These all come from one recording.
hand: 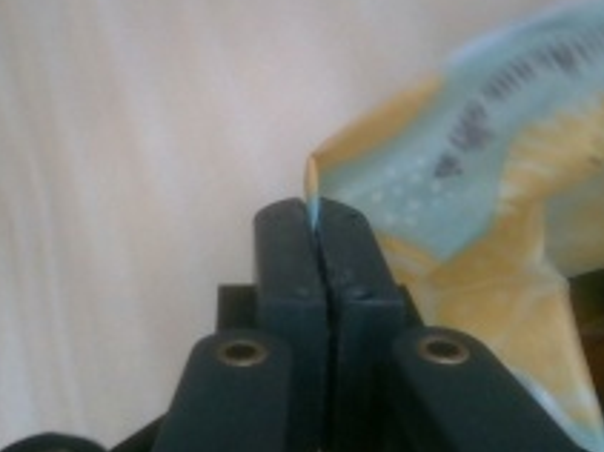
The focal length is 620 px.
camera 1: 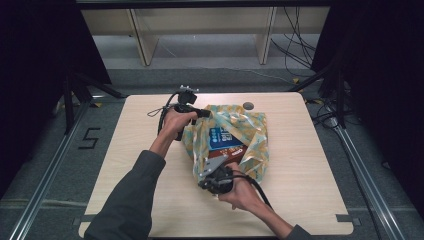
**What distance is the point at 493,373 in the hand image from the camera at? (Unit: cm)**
The camera depth at the point at 493,373 in the hand image is 7.0 centimetres.

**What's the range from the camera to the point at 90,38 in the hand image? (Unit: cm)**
From where the picture was taken, the point at 90,38 in the hand image is about 17.4 centimetres away.

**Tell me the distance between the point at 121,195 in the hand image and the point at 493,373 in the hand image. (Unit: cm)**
A straight line from the point at 121,195 in the hand image to the point at 493,373 in the hand image would be 11.4 centimetres long.

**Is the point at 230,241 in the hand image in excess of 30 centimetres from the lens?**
nope

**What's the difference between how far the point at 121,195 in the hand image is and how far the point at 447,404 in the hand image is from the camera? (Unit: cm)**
From the camera, the point at 121,195 in the hand image is more distant than the point at 447,404 in the hand image by 9.4 centimetres.

